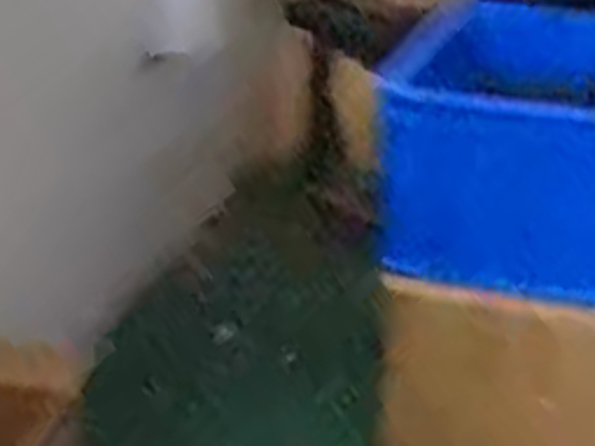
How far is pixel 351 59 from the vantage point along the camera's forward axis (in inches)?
99.21

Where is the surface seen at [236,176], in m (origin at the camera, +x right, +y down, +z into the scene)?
(-0.115, -0.089, 2.691)

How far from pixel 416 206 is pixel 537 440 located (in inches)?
12.53

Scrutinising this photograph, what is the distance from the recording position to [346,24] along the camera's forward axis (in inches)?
97.58

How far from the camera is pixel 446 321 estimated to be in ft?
5.660

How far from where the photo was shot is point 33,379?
1703 mm

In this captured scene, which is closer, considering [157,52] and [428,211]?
[428,211]

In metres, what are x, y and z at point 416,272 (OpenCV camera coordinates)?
(0.146, 0.060, 1.727)

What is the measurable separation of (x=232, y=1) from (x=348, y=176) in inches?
15.53

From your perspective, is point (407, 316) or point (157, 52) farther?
point (157, 52)

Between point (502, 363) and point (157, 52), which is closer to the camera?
point (502, 363)

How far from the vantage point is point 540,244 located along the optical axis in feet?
5.548

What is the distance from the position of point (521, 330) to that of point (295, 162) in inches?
41.71

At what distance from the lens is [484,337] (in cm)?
171.3

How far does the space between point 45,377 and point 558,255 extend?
2.084 ft

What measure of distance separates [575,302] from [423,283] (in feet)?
0.603

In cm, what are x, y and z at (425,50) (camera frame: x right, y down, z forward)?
(15.6, -20.9, 171.2)

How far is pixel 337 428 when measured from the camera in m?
1.782

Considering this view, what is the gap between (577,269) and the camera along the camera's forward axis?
1683mm

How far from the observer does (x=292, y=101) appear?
261.7 centimetres

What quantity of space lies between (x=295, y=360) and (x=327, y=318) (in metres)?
0.068
